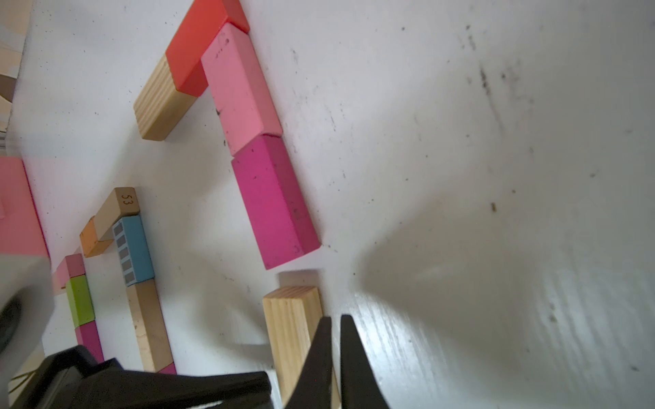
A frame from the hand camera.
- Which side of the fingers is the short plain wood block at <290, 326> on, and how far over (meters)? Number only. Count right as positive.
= -0.022
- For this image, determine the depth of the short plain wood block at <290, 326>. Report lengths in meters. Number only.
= 0.122
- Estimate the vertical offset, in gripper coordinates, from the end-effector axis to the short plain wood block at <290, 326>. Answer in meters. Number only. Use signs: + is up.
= -0.022
